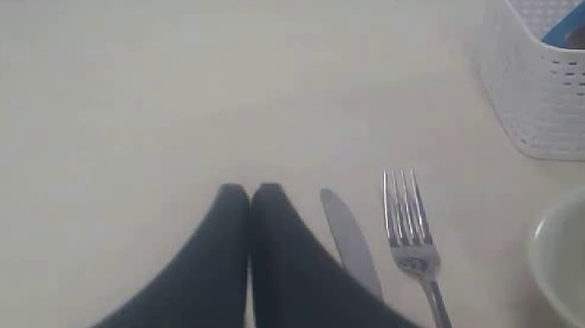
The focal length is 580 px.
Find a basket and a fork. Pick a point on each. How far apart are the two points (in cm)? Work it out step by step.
Basket: at (561, 102), depth ≈ 37.0 cm
Fork: at (413, 247), depth ≈ 34.3 cm
Gap in the image plane ≈ 13.2 cm
Depth gap = 37.0 − 34.3 = 2.7 cm
Straight-line distance = √(gap in the image plane² + depth gap²) = √(13.2² + 2.7²) = 13.5 cm
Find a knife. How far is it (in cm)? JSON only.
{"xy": [349, 238], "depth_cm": 34.9}
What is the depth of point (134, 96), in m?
0.488
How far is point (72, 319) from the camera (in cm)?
31.1
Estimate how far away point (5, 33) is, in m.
0.591
